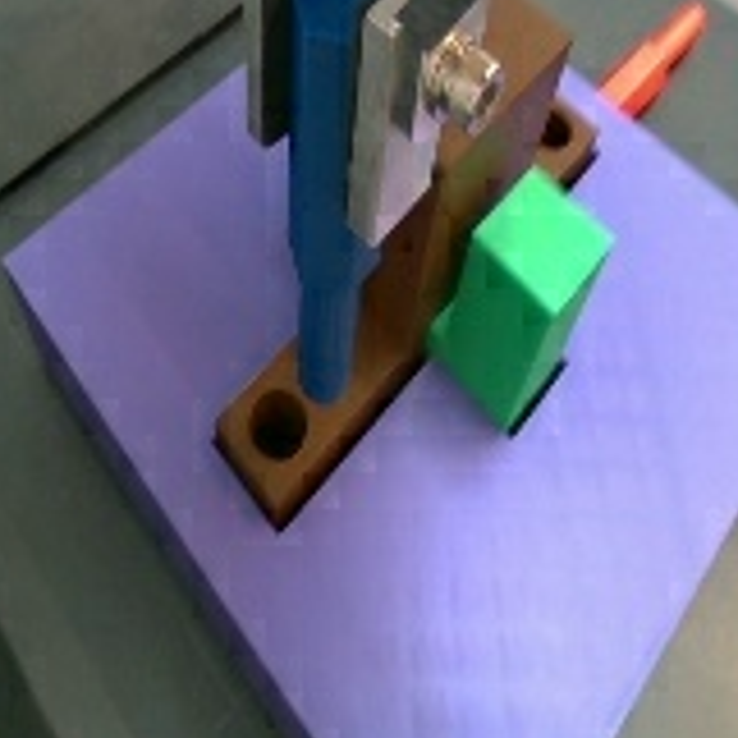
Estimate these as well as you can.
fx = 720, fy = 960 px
Q: If you stretched a string from the spot at pixel (534,662) straight to the spot at pixel (451,662), how long would it be? Reply in plain English.
A: The distance is about 1.0 in.
Q: What depth does the camera see the spot at pixel (451,662) at? Reply in plain English.
A: I'd say 8.7 in.
Q: Give the depth of the spot at pixel (57,401) relative to the camera. Reply in plain English.
A: The spot at pixel (57,401) sits about 11.7 in away.
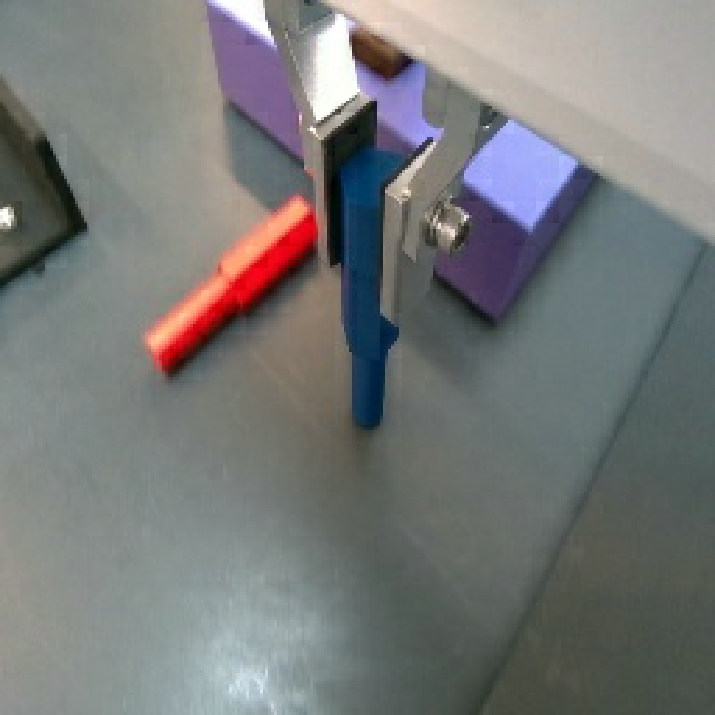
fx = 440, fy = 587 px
Q: If you stretched a string from the spot at pixel (74,252) straight to the spot at pixel (280,621), how long would it be? Reply in plain English.
A: The distance is about 7.7 in.
Q: What depth does the camera see the spot at pixel (546,445) at? Reply in plain English.
A: I'd say 8.1 in.
Q: Give the depth of the spot at pixel (124,448) relative to the camera. Reply in plain English.
A: The spot at pixel (124,448) sits about 7.8 in away.
